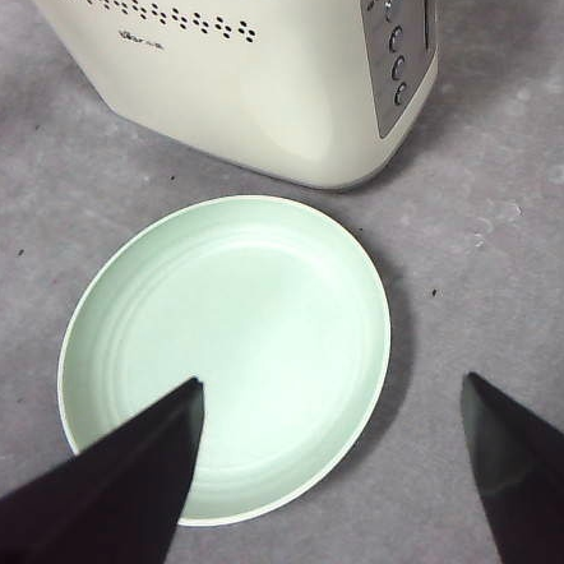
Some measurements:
Along the line the hand is pointing, how far ahead of the fingertips does the toaster lie? [cm]
Answer: 20.5 cm along the approach axis.
What lateral correction lines the TCP up with the toaster? [cm]
Answer: Something like 2.4 cm left.
Need the left-right offset of the plate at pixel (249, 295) wrt the fingertips. [cm]
Answer: Estimate: 5.4 cm left.
In gripper-forward terms, how far away is the plate from the tips? [cm]
Answer: Estimated 23.6 cm.
To aim straight at the toaster, how far up or down in the tool frame should the gripper travel? [cm]
Answer: Go 5.8 cm up.
